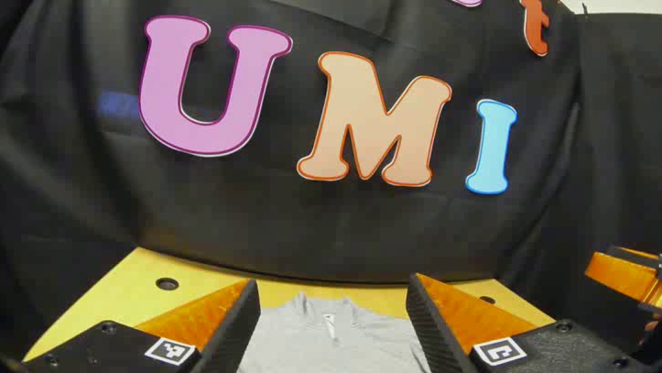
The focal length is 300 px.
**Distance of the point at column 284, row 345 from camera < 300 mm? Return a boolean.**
false

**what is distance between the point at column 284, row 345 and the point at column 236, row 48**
around 659 mm

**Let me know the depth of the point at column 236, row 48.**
around 517 mm

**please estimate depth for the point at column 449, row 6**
around 577 mm

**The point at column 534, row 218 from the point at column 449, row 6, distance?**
around 759 mm

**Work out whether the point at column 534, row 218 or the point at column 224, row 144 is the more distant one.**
the point at column 534, row 218

